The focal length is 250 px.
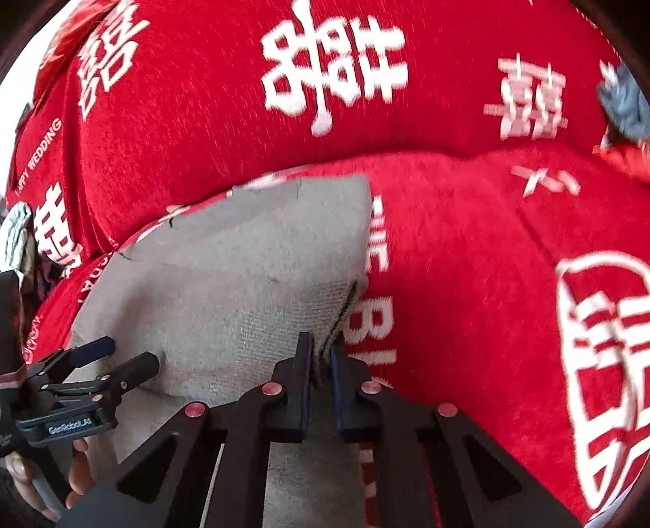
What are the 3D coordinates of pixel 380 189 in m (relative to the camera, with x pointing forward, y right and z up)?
(0.250, 0.066, 0.094)

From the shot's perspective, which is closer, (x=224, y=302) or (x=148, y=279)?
(x=224, y=302)

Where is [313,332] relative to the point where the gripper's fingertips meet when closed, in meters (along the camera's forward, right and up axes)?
(0.001, -0.004, 0.008)

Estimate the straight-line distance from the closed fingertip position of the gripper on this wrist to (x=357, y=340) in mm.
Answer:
26

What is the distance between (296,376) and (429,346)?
8.2 centimetres

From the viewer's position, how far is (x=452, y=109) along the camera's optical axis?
0.834 ft

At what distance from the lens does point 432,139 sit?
0.959ft

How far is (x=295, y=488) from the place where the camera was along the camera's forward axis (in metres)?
0.087

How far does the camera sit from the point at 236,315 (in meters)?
0.159

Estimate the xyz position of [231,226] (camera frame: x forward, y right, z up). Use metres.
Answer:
(0.254, -0.094, 0.055)

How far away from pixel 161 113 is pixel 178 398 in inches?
14.74

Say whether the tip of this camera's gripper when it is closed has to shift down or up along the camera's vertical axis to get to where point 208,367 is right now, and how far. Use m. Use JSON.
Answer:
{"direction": "down", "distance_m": 0.020}

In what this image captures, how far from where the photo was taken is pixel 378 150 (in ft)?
1.032

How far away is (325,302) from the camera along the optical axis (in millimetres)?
143

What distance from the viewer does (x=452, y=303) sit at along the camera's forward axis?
5.62 inches

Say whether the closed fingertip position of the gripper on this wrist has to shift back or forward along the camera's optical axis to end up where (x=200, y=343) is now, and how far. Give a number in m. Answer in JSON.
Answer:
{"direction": "forward", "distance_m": 0.024}

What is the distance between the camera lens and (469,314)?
134 millimetres

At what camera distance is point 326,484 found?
0.088 meters

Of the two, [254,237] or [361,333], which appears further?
[254,237]

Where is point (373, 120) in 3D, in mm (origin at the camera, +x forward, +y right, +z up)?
(272, 70, 204)

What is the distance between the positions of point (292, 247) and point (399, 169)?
182mm

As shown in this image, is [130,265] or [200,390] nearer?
[200,390]

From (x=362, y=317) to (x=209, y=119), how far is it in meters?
0.320

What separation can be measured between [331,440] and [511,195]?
324mm

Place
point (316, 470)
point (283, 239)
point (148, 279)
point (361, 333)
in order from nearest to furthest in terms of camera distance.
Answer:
point (316, 470) → point (361, 333) → point (283, 239) → point (148, 279)

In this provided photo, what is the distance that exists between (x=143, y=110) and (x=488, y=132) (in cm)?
53.6

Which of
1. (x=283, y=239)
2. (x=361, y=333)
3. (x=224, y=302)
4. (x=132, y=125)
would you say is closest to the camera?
(x=361, y=333)
